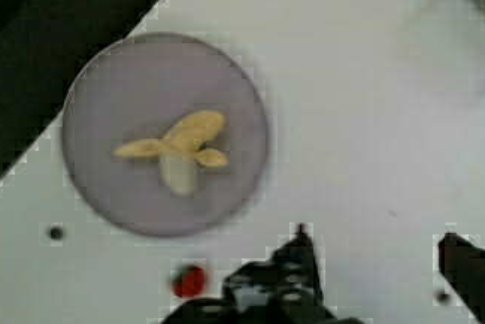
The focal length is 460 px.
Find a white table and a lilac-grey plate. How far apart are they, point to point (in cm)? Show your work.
White table: at (385, 130), depth ≈ 55.5 cm
Lilac-grey plate: at (115, 91), depth ≈ 53.1 cm
Offset in the image plane ≈ 31.9 cm
Depth offset = 55.5 − 53.1 = 2.4 cm
Total distance = √(offset in the image plane² + depth offset²) = √(31.9² + 2.4²) = 32.0 cm
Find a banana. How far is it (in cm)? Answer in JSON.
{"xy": [179, 148], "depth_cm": 52.6}
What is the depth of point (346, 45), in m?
0.555
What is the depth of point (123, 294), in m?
0.549
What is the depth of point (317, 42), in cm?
55.5
